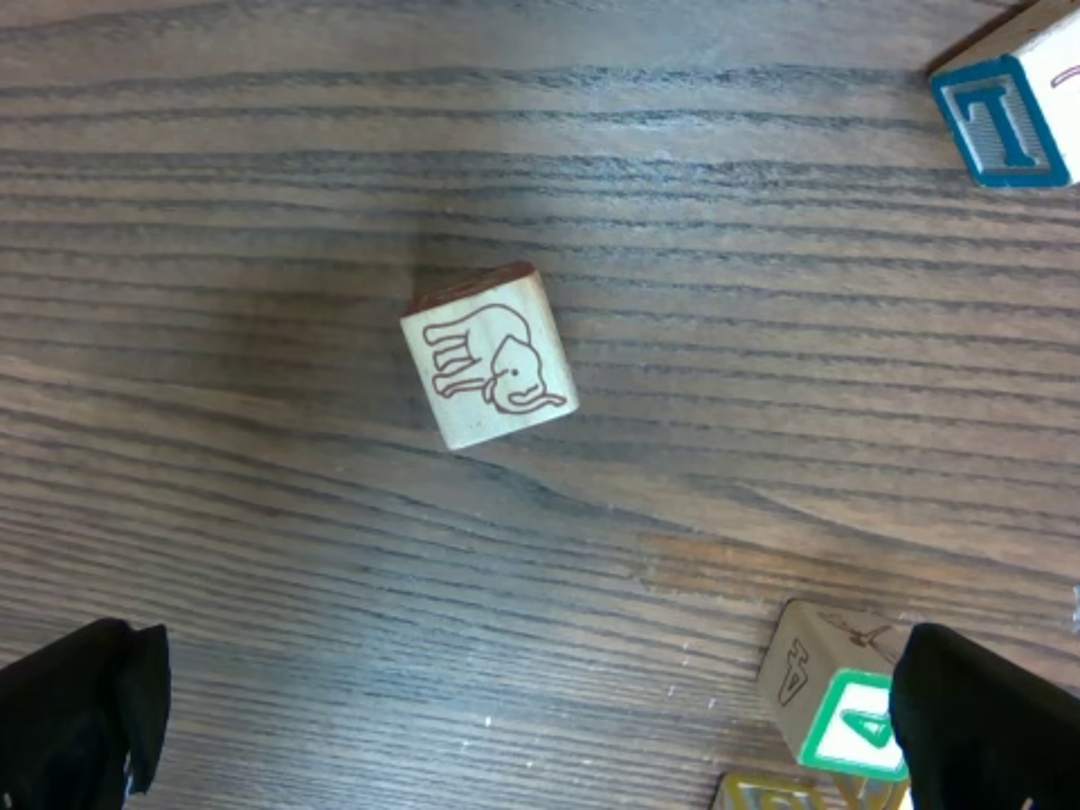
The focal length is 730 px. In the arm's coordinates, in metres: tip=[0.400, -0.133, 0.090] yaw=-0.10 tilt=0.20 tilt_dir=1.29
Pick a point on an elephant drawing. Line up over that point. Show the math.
Elephant drawing: at (502, 374)
Where the gripper would land: (485, 444)
Offset right in the image: about 0.004 m
Offset up in the image: about 0.024 m
Image right, in the arm's axes = (cos(yaw), sin(yaw)) = (cos(-0.10), sin(-0.10)) = (0.995, -0.100)
Image up, in the arm's axes = (-sin(yaw), cos(yaw)) = (0.100, 0.995)
Move = offset right * image right + offset up * image up = 0.004 * (0.995, -0.100) + 0.024 * (0.100, 0.995) = (0.006, 0.023) m
Target = tip + move = (0.400, -0.133) + (0.006, 0.023) = (0.406, -0.110) m
Distance to move = sqrt(0.006^2 + 0.023^2) = 0.024 m
Lined up before the move (within 0.02 m)? 0.024 >= 0.02, so no
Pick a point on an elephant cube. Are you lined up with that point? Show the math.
Elephant cube: at (482, 336)
Where the gripper would land: (485, 444)
Offset right in the image: about -0.001 m
Offset up in the image: about 0.032 m
Image right, in the arm's axes = (cos(yaw), sin(yaw)) = (cos(-0.10), sin(-0.10)) = (0.995, -0.100)
Image up, in the arm's axes = (-sin(yaw), cos(yaw)) = (0.100, 0.995)
Move = offset right * image right + offset up * image up = -0.001 * (0.995, -0.100) + 0.032 * (0.100, 0.995) = (0.002, 0.032) m
Target = tip + move = (0.400, -0.133) + (0.002, 0.032) = (0.402, -0.101) m
Distance to move = sqrt(0.002^2 + 0.032^2) = 0.032 m
Lined up (within 0.02 m)? 0.032 >= 0.02, so no
